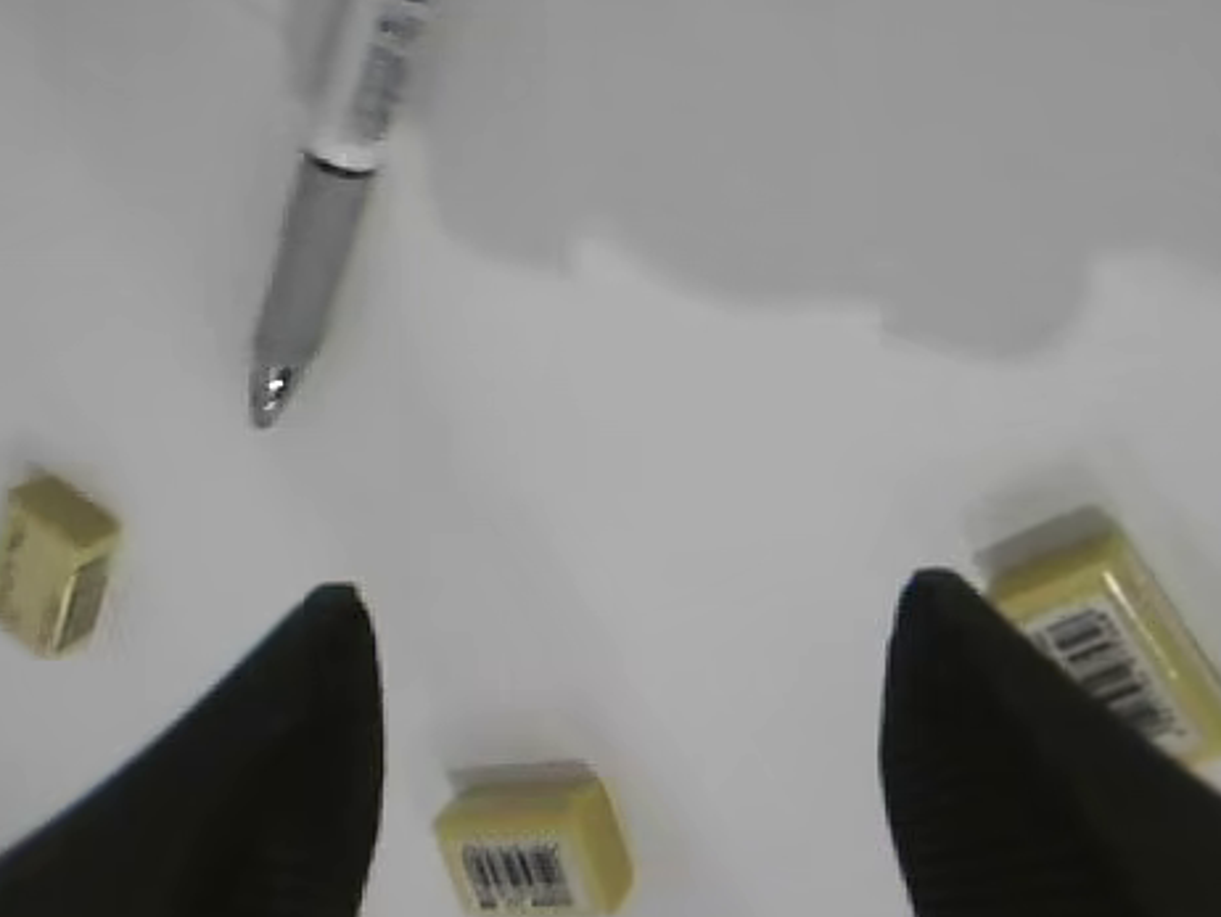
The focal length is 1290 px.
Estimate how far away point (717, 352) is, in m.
0.201
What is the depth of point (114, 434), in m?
0.254
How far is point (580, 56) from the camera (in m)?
0.194
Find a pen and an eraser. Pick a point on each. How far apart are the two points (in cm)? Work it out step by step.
Pen: pixel (347, 162), depth ~ 21.4 cm
Eraser: pixel (532, 841), depth ~ 23.1 cm
Gap in the image plane ~ 12.1 cm
Depth gap = 23.1 - 21.4 = 1.7 cm
Total distance = sqrt(gap in the image plane**2 + depth gap**2) = sqrt(12.1**2 + 1.7**2) = 12.2 cm
